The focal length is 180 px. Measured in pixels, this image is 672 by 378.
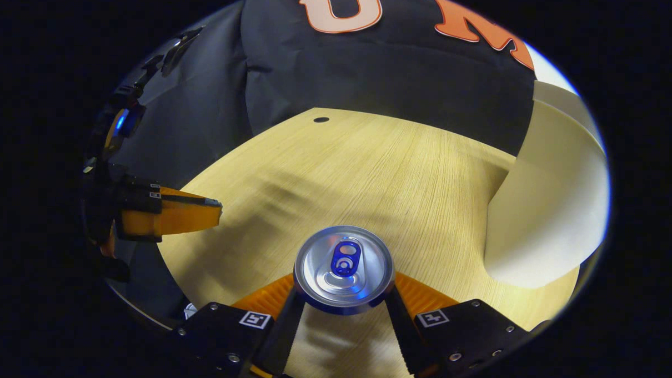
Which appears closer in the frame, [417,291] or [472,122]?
[417,291]

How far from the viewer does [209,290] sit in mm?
158

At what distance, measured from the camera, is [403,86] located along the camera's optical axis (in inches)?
14.13

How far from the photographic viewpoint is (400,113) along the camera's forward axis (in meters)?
0.44

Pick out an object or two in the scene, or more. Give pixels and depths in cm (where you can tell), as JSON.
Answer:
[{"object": "white garbage bin", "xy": [546, 215]}, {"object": "wooden worktop", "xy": [385, 170], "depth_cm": 30.1}, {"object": "blue pop can", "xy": [344, 269], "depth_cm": 9.8}]

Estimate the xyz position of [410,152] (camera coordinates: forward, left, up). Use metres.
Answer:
(0.338, -0.153, 0.086)

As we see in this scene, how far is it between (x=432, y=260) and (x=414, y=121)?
1.429ft

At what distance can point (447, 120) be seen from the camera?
1.253 feet

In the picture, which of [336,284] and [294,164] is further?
[294,164]

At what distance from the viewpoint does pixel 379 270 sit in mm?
98

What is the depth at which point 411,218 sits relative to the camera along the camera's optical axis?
22.3cm

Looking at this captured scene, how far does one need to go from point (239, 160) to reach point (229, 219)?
7.70 inches

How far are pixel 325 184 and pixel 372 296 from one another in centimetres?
22.1

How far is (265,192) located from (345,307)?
253mm

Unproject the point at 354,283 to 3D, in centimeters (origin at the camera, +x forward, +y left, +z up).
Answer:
(9.2, -1.1, -6.5)

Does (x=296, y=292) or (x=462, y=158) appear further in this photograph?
(x=462, y=158)

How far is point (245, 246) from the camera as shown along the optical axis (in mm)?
212

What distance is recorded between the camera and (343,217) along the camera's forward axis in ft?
0.77
